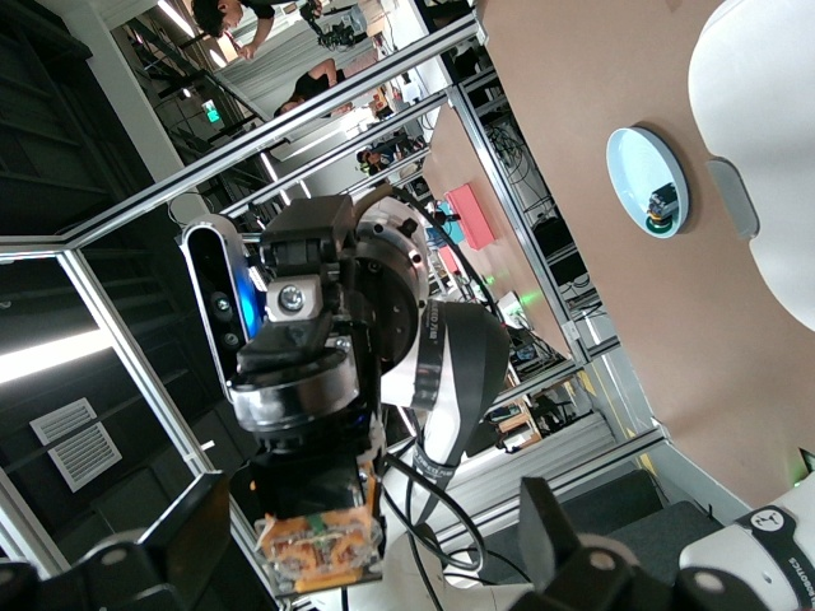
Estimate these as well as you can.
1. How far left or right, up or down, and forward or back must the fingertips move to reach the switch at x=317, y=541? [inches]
left 1.0, down 1.5 and forward 1.2
